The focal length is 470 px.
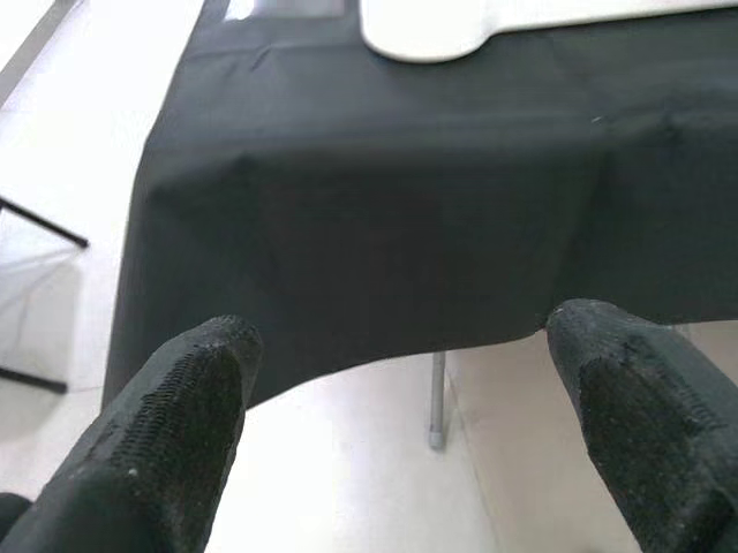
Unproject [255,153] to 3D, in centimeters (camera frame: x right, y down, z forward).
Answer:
(-6.2, -6.4, 24.7)

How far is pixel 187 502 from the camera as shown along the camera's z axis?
6.8cm

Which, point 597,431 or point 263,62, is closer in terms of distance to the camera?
point 597,431

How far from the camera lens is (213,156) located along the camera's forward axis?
0.249 meters

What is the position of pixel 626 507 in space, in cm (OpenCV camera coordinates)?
(3.9, 3.6, 7.2)

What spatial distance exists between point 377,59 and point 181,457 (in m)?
0.271

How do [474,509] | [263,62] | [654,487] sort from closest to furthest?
[654,487], [263,62], [474,509]

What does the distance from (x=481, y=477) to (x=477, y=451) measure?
0.057 m

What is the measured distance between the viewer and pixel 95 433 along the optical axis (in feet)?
0.208

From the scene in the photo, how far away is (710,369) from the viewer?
67 millimetres

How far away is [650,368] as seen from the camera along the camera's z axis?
0.069 meters

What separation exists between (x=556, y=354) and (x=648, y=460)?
30mm

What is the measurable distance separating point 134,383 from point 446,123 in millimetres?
217

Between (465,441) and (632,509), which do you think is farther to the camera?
(465,441)

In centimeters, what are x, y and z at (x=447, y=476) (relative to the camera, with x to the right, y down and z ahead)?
(15.7, 42.0, 97.9)

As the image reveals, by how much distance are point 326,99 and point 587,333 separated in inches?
8.85

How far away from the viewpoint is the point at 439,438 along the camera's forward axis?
1.033 m

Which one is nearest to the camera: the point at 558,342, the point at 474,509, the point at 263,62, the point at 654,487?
the point at 654,487

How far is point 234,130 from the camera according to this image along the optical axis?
25.9cm

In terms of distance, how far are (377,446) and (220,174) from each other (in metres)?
0.920

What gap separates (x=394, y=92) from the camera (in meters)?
0.265

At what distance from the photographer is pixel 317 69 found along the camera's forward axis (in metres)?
0.286
